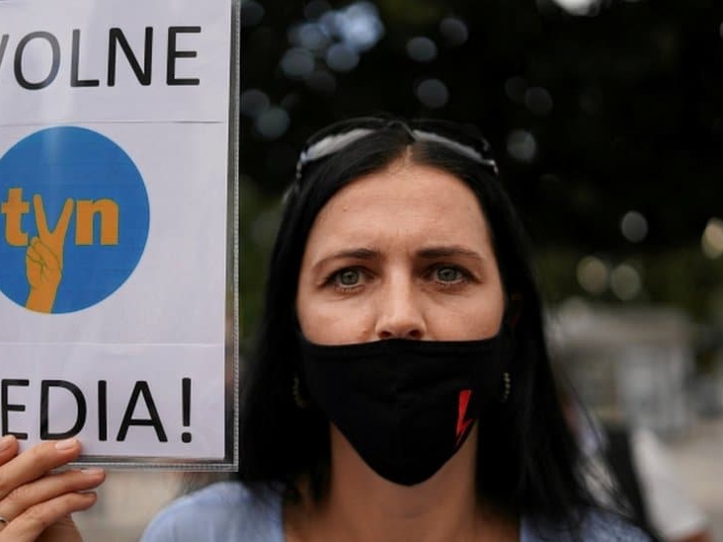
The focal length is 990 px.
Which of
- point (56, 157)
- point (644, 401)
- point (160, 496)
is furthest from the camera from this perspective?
point (644, 401)

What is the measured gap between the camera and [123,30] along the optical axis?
194 centimetres

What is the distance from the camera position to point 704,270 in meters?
34.4

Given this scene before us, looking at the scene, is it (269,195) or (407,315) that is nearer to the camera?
(407,315)

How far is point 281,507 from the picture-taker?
2287 millimetres

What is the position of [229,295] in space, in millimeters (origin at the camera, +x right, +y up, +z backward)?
(-256, -48, -1922)

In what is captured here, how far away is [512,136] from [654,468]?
4.88ft

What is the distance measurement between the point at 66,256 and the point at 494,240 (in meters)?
0.93

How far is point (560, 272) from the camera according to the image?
7847 mm

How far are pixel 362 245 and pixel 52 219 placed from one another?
24.3 inches

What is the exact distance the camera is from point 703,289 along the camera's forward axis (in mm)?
36203

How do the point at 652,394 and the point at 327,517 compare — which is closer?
the point at 327,517

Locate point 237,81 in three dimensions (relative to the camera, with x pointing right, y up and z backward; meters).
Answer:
(-0.24, 0.37, -1.94)

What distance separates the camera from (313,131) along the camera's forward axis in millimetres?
3918

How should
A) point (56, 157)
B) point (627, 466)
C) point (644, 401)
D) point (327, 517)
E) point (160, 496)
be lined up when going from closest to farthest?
point (56, 157) → point (327, 517) → point (627, 466) → point (160, 496) → point (644, 401)

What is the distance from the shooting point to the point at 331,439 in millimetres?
2372

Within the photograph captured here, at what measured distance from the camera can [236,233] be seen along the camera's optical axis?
1902mm

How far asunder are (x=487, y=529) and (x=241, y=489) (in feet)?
1.91

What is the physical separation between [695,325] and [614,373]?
63.9 feet

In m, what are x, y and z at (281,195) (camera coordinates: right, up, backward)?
(-0.35, 0.32, -4.26)

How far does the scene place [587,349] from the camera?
26112 mm

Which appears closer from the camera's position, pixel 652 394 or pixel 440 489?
pixel 440 489

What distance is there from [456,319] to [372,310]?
0.17m
